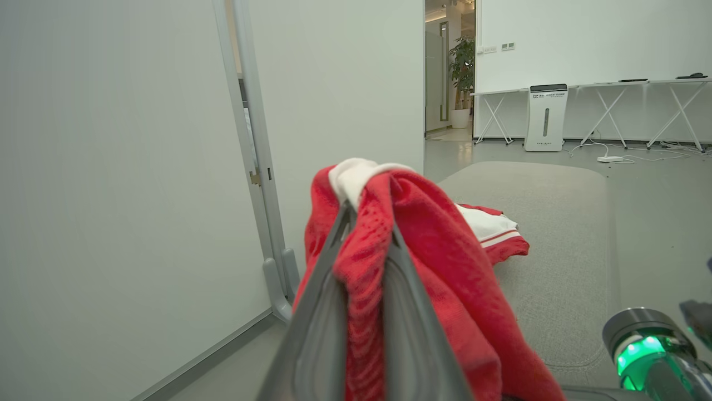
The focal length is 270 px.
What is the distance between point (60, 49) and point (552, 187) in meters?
1.19

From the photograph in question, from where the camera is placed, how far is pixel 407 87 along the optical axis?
1257mm

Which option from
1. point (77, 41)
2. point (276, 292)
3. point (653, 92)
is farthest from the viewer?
point (653, 92)

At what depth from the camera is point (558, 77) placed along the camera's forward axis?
9.488ft

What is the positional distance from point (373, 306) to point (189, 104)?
0.69 meters

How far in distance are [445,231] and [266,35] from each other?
79.4 centimetres

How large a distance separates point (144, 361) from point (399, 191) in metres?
0.79

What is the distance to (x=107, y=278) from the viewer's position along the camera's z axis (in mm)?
518

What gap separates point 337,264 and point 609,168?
121.31 inches

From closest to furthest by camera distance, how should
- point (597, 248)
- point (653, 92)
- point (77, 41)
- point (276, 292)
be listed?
point (77, 41) < point (597, 248) < point (276, 292) < point (653, 92)

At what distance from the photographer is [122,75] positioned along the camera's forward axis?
0.50m

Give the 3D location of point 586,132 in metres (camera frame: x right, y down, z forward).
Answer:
(2.559, -0.668, 2.966)

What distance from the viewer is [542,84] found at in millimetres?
2849

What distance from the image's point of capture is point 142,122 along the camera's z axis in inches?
21.03

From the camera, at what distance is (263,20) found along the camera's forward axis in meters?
0.70

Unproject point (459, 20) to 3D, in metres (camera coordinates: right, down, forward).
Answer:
(1.564, -2.609, 4.084)

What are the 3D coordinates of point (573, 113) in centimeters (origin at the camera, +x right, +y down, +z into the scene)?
(241.2, -88.3, 296.6)

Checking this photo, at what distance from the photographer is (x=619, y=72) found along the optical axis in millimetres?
2556

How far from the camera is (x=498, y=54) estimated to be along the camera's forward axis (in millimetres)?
3188

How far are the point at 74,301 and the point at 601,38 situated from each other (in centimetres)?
398.8

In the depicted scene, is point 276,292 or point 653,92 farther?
point 653,92

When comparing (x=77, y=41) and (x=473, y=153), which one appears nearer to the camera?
(x=77, y=41)

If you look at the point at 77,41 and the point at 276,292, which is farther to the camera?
the point at 276,292
